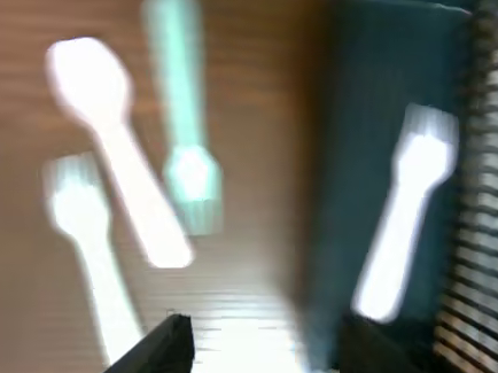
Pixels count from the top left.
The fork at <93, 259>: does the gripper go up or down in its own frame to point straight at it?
Down
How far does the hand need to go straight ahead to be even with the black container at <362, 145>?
Approximately 18.9 cm
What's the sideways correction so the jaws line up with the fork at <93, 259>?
Left 11.5 cm
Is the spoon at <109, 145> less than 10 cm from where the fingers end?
No
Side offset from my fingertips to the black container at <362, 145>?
Right 7.4 cm
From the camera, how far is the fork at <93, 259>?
Approximately 25.7 cm
